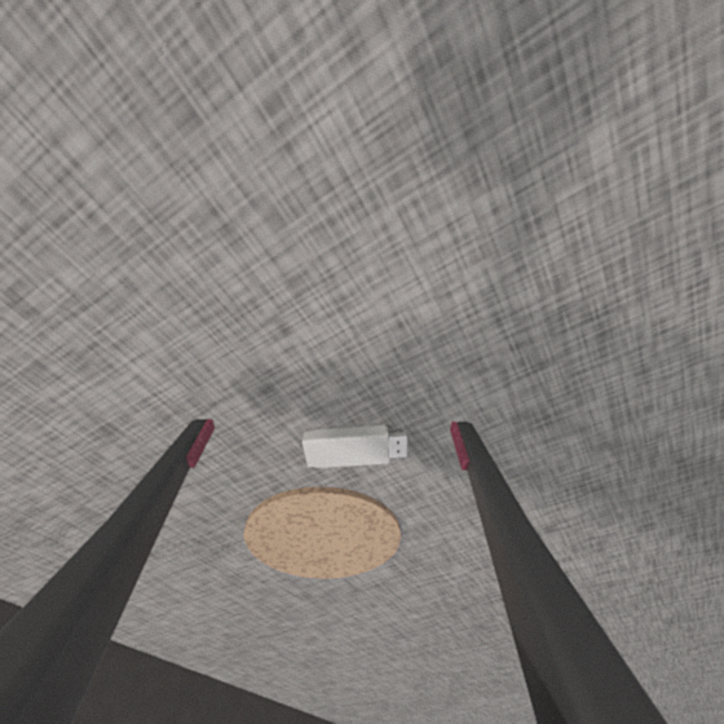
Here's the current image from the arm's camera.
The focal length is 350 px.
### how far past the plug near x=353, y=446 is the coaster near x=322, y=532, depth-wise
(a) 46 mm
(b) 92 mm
a

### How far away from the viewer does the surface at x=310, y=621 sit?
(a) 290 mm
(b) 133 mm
a

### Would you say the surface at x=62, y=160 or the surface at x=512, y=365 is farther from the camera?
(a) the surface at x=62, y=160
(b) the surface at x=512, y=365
b

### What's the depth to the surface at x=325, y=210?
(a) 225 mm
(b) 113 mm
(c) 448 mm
b

